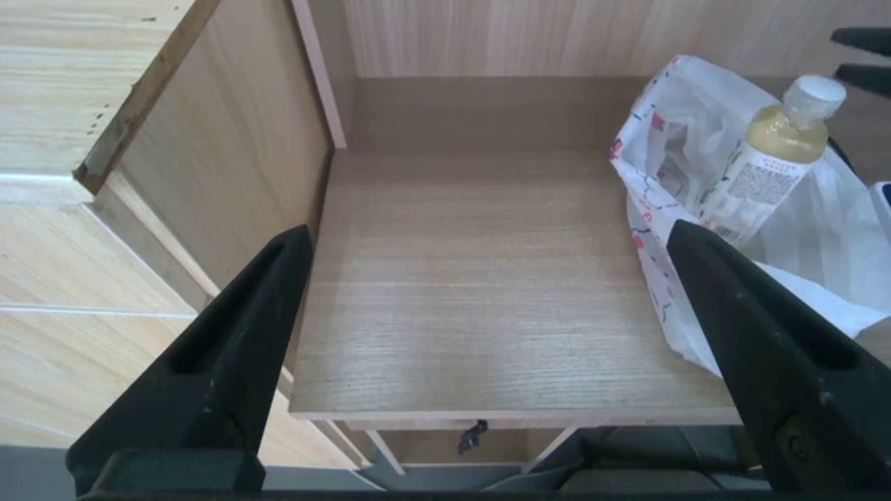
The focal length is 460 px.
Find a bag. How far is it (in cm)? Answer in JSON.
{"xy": [817, 248], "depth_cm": 47.4}
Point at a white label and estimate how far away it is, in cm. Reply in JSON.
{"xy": [744, 195], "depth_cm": 42.9}
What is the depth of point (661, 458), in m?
1.051
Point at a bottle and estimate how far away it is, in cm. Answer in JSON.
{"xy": [777, 153], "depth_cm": 39.1}
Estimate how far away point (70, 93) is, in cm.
24.0
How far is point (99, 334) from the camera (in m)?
0.369
